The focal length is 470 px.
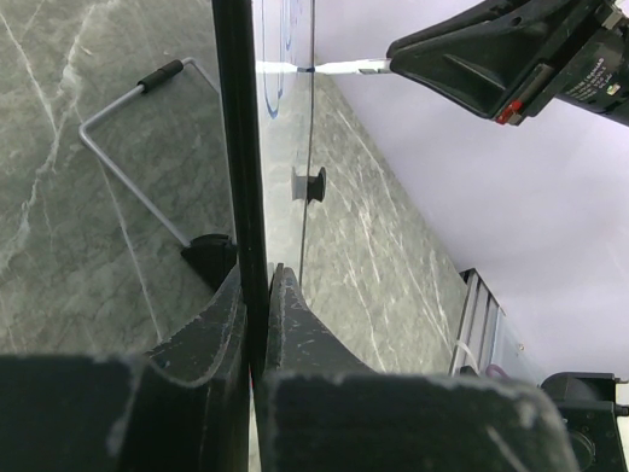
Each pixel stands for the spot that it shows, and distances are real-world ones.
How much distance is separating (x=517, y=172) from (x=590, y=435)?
336 millimetres

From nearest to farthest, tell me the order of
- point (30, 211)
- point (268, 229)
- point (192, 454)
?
point (192, 454)
point (268, 229)
point (30, 211)

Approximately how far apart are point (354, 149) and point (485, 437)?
0.561m

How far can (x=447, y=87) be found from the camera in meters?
0.330

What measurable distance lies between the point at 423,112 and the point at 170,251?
17.01 inches

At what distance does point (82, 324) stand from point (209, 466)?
0.721 feet

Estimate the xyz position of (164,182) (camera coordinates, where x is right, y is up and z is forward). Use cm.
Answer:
(-10.7, 3.8, 33.1)

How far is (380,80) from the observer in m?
0.622

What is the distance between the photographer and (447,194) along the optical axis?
26.48 inches

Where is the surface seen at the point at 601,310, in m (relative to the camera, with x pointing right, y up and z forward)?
(0.395, -0.103, 0.675)

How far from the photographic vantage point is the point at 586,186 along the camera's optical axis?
23.73 inches

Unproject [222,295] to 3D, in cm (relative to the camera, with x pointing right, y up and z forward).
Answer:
(-2.2, -1.4, 11.4)

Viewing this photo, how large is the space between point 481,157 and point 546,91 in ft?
1.077

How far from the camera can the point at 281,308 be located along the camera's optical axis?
0.108 metres

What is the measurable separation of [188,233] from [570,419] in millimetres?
344

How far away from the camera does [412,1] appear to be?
0.571m

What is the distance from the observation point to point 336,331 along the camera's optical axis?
416 millimetres

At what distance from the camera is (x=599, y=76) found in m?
0.311

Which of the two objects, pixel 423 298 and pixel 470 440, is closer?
pixel 470 440

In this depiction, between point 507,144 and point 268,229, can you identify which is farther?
point 507,144

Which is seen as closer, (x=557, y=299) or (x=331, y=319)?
(x=331, y=319)

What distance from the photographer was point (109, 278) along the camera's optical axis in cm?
27.1

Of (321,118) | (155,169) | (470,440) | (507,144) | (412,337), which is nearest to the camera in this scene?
(470,440)
